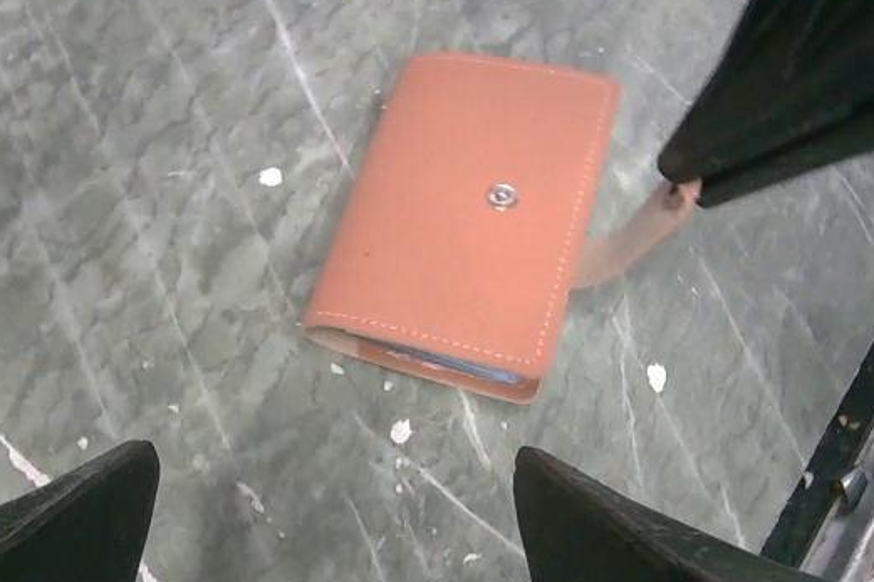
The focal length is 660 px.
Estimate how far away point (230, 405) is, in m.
0.200
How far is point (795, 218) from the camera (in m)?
0.286
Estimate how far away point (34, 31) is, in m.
0.207
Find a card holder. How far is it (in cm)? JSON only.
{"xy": [460, 249], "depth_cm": 19.1}
